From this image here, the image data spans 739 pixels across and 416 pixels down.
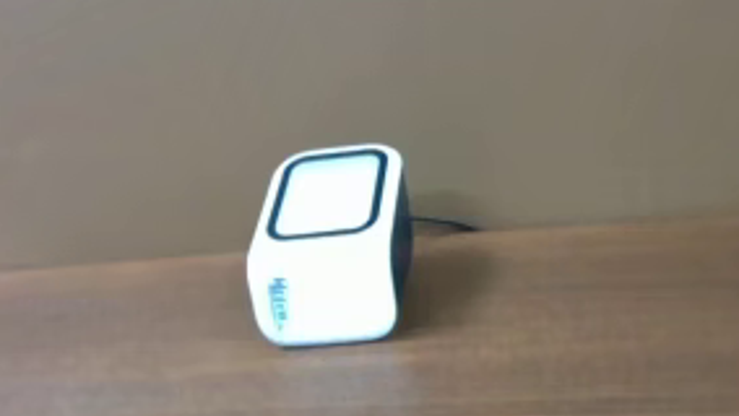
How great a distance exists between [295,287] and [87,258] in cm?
29.3

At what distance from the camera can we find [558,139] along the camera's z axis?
598 mm

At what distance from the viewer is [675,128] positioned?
572mm

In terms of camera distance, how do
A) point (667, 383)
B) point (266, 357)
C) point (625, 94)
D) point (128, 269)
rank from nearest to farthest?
point (667, 383) < point (266, 357) < point (625, 94) < point (128, 269)

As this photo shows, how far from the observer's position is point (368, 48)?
60.8cm

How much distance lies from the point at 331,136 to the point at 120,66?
0.162 metres

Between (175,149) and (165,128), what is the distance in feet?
0.056

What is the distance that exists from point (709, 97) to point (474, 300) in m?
0.215

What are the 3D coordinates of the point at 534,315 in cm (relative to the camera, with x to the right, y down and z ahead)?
(10.2, 6.6, 50.6)

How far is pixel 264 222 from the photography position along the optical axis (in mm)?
548

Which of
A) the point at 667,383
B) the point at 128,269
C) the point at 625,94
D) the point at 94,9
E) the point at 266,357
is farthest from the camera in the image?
the point at 128,269

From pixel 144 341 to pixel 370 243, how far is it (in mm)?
180

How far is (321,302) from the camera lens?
1.681 feet

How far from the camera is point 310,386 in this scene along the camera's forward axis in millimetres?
485

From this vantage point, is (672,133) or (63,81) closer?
(672,133)

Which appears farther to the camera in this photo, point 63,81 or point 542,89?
point 63,81

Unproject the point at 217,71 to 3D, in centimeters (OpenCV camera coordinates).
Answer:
(-10.6, -9.8, 64.4)

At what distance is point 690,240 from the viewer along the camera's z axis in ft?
1.822

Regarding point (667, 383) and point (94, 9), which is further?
point (94, 9)

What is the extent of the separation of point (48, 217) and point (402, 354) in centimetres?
37.1

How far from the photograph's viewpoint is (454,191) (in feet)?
2.080

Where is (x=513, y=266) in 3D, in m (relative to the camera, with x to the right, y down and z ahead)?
(0.100, 0.040, 0.573)

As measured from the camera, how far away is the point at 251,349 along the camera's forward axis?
0.540 metres
